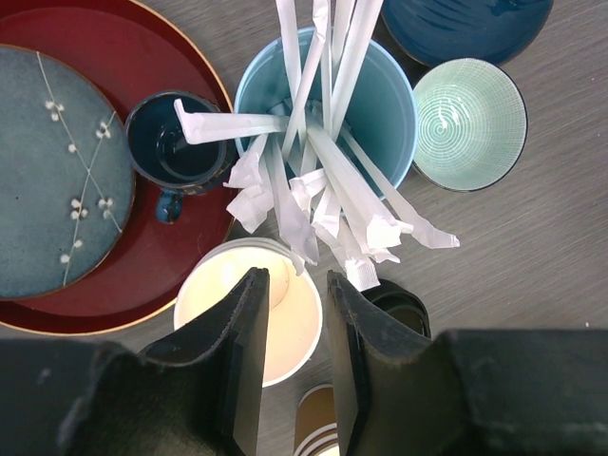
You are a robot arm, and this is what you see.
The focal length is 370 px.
Operator: the depth at the spot at (463,191) in cm? No need to be exact.
Robot: 32 cm.
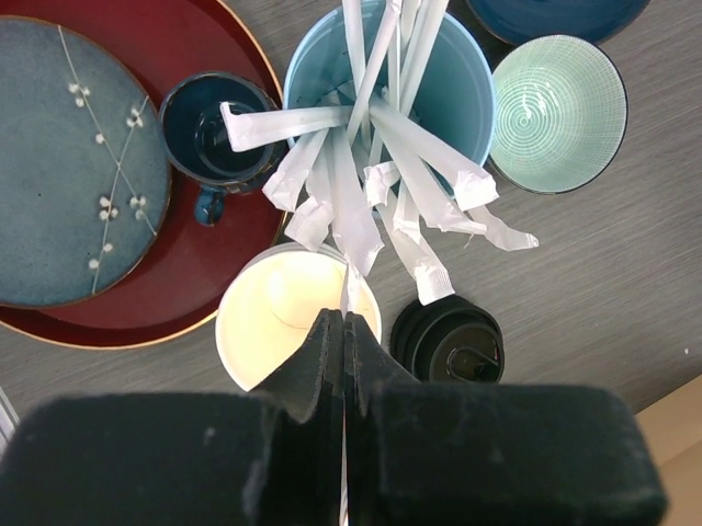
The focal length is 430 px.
Operator: the depth at the spot at (398,128) in cm? No need to be exact.
Robot: 19 cm.
